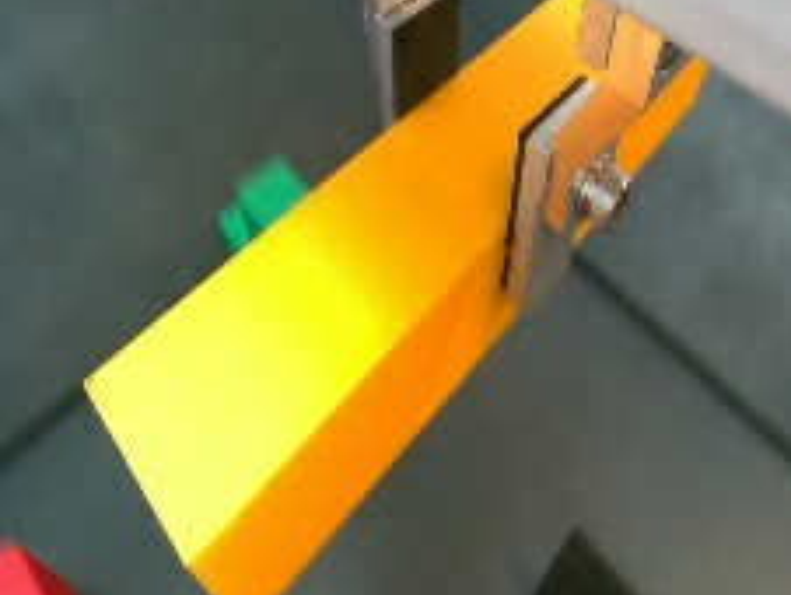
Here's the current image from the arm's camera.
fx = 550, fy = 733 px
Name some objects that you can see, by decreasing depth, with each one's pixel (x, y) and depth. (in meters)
green block: [232, 225], 0.373 m
green block: [274, 187], 0.314 m

